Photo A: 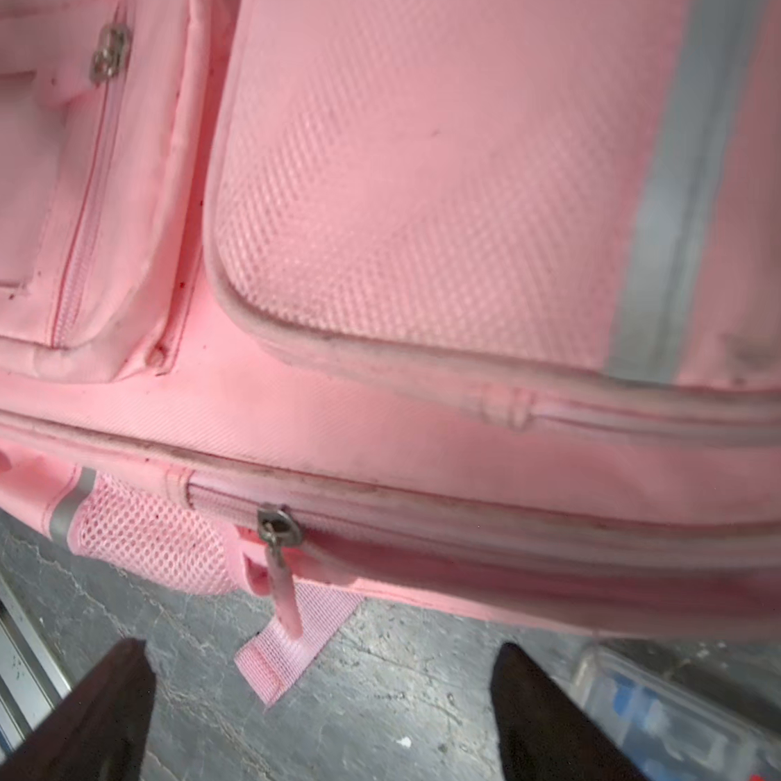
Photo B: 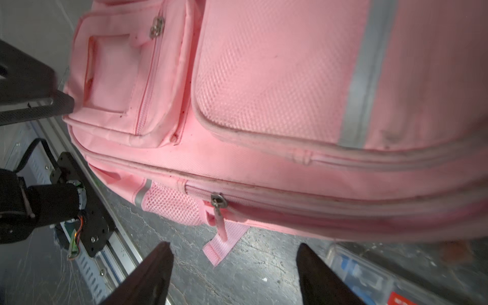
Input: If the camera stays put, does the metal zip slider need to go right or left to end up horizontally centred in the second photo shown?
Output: right
